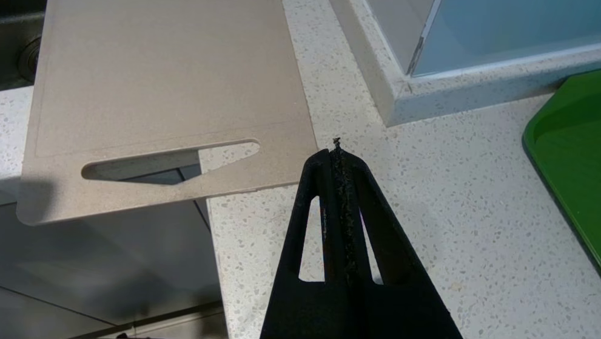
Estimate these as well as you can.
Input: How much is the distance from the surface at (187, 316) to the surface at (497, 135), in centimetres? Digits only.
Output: 102.3
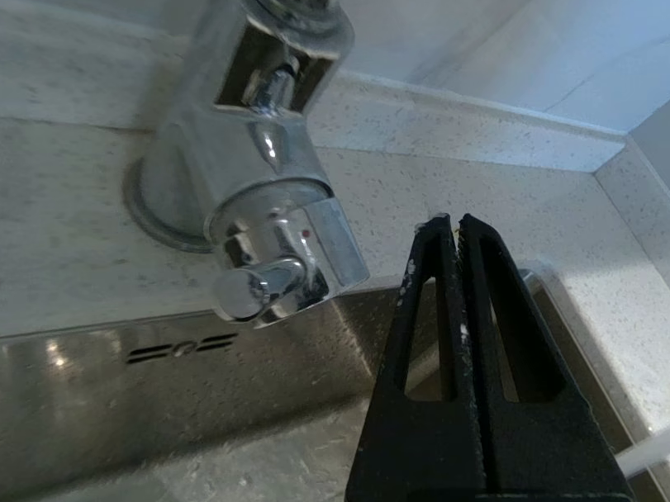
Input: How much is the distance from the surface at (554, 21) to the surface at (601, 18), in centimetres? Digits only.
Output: 4.3
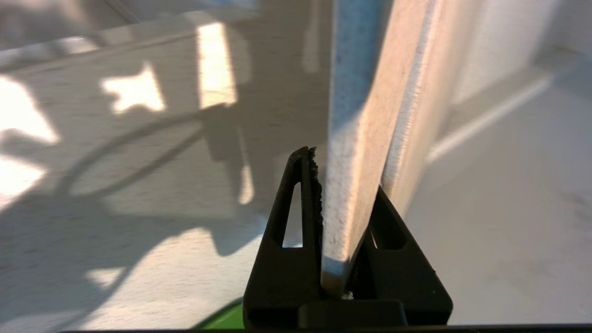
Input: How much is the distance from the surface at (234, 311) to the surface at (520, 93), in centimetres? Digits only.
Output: 48.6
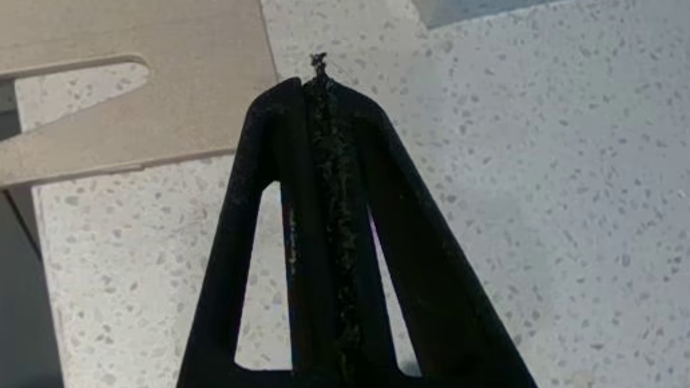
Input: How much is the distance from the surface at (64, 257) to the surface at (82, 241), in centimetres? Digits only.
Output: 0.9
